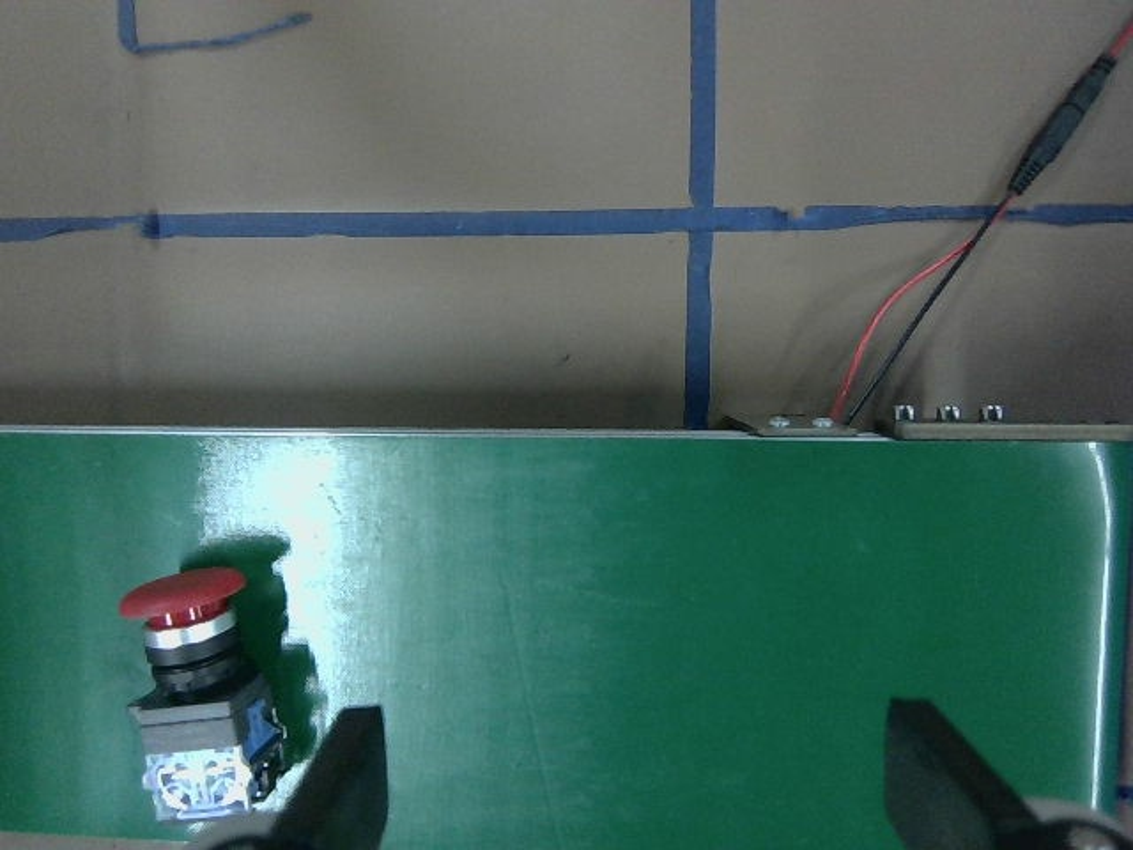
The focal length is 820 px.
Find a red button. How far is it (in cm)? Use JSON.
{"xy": [179, 601], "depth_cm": 27.6}
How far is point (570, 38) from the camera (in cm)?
33.7
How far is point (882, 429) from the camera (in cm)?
27.7
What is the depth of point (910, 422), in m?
0.273
